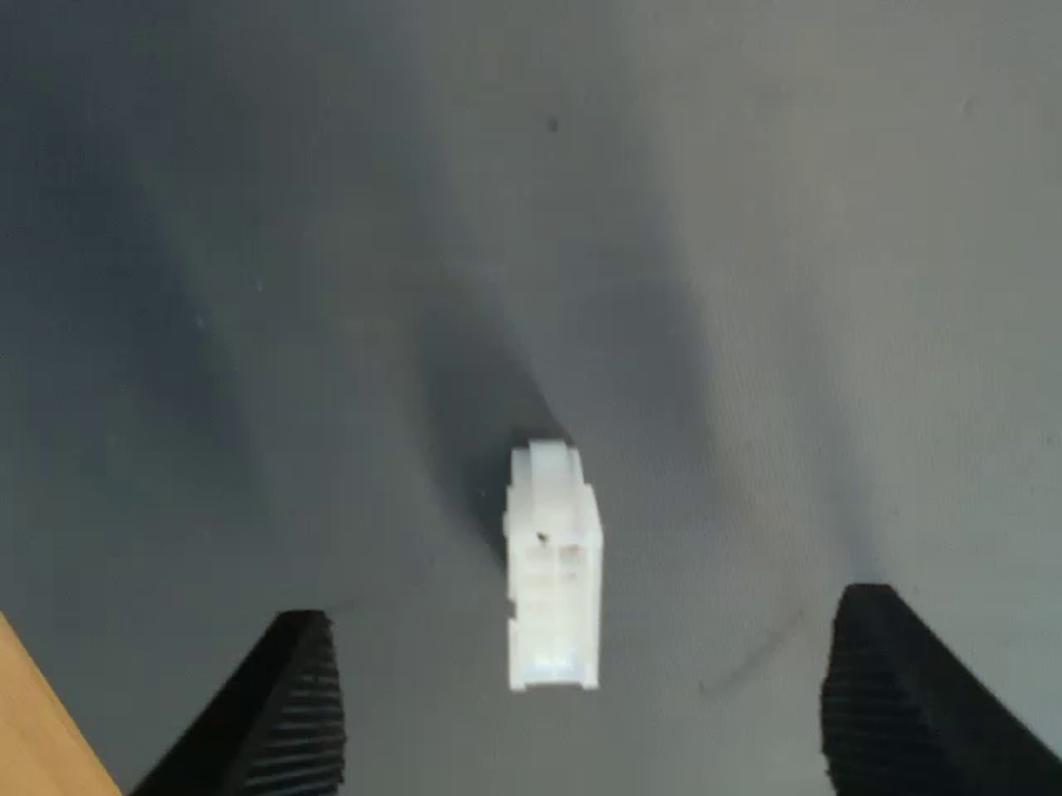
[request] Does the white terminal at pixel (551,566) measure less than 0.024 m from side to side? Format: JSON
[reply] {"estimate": true}
